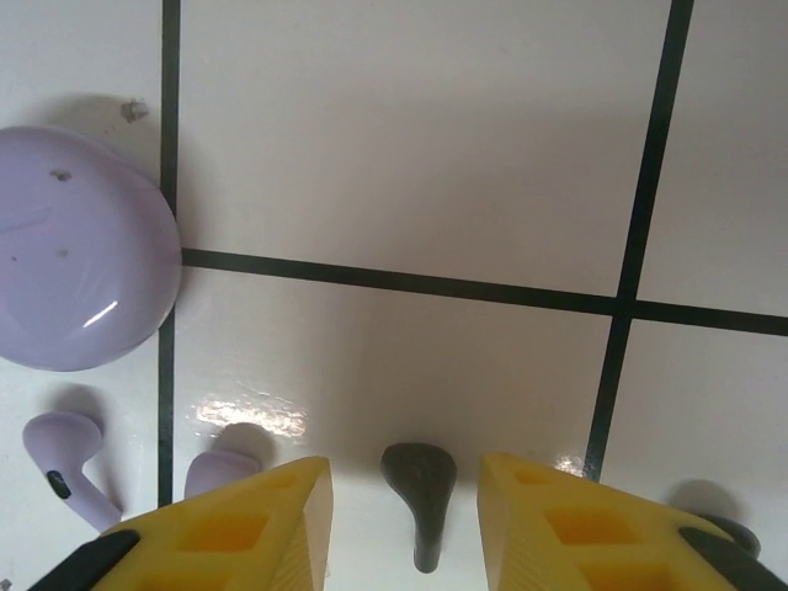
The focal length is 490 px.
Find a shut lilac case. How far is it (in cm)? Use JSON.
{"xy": [88, 250], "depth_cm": 9.0}
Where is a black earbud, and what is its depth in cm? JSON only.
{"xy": [420, 485], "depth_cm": 10.6}
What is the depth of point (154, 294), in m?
0.10
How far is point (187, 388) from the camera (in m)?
0.11
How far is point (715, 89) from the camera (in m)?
0.09
